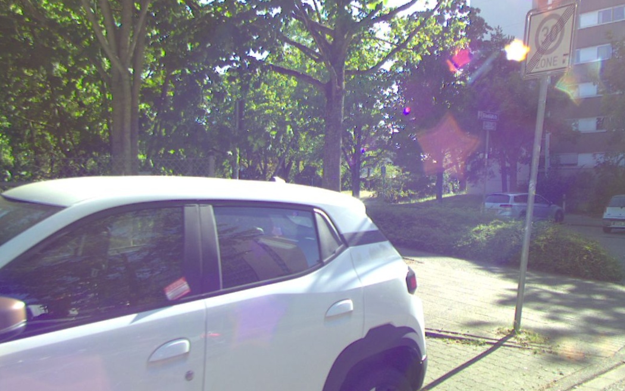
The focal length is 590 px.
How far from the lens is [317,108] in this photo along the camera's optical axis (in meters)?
37.6

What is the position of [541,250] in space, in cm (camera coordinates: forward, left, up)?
(1064, -412, -94)

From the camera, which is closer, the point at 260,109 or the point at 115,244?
the point at 115,244

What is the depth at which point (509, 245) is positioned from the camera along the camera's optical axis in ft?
36.2

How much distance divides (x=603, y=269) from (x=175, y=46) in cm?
759

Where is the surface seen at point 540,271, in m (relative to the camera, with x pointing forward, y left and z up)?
(9.97, -3.83, -1.22)

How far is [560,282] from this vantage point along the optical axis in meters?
8.81

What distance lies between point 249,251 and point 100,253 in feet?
3.10

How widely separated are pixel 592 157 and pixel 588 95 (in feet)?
16.5

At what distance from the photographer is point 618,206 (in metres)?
22.3

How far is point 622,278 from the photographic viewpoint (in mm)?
9417

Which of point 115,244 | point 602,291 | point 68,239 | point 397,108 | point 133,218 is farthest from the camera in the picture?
point 397,108

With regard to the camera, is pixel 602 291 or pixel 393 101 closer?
pixel 602 291

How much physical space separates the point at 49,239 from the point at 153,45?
18.9 ft

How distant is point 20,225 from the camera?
220 cm

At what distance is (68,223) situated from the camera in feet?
7.15

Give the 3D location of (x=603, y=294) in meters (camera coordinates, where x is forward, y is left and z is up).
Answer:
(8.00, -3.94, -1.28)

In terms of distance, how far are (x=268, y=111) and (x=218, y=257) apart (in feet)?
138

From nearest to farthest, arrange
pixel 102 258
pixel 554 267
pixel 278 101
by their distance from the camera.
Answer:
1. pixel 102 258
2. pixel 554 267
3. pixel 278 101

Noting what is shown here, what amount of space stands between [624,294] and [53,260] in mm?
7479

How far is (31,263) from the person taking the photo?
3.13 meters

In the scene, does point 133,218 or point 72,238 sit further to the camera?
point 133,218

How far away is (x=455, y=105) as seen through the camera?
37.4 metres
